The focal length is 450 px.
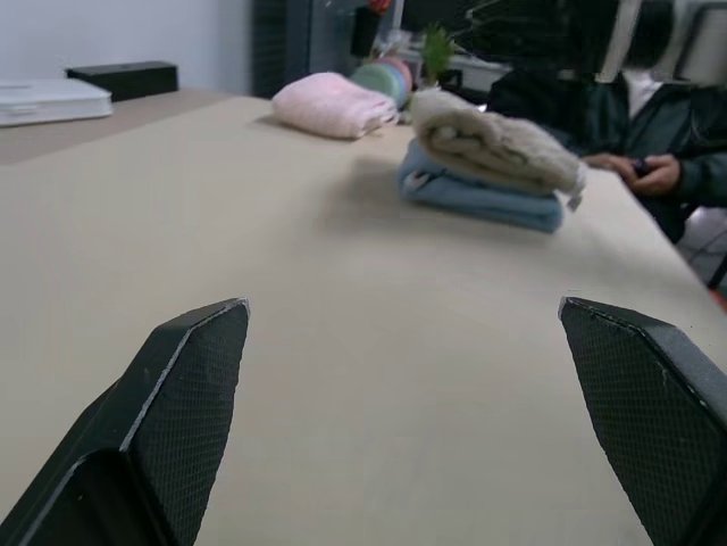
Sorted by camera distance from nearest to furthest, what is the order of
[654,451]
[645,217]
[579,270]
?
[654,451] < [579,270] < [645,217]

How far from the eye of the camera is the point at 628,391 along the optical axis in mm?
76

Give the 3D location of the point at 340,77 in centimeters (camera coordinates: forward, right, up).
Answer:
(69.1, -3.4, 30.3)

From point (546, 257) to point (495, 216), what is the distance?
7.3cm

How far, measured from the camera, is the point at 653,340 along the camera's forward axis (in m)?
0.071

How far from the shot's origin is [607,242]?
1.338 feet

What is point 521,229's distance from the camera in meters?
0.409

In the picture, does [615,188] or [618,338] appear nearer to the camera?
[618,338]

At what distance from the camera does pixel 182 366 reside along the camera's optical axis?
6.9 centimetres

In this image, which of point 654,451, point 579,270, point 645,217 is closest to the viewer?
point 654,451

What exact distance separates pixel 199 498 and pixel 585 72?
0.325m

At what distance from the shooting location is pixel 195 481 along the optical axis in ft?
0.233

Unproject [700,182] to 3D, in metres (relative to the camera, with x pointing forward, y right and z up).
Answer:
(0.906, 0.691, 0.188)

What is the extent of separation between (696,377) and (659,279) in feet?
1.143

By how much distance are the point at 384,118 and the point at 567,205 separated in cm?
28.7

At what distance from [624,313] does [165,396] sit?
0.081 m

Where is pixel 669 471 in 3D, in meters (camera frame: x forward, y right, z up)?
(0.066, 0.046, -0.029)

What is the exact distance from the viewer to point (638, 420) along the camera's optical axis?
73 mm

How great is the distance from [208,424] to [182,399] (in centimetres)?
1.1

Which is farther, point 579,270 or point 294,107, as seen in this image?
point 294,107

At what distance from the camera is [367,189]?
1.444ft

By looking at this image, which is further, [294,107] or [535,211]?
[294,107]

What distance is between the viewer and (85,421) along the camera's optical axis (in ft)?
0.199
